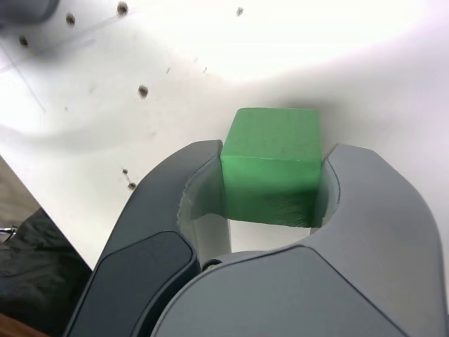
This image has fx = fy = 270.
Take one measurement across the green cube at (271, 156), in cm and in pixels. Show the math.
Actual size: about 5.3 cm
Endpoints: (271, 108), (271, 224)
Apparent size = 224 - 108 = 116 px
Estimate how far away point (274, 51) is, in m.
0.213
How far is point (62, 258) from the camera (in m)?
0.576
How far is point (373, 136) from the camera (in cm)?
23.2
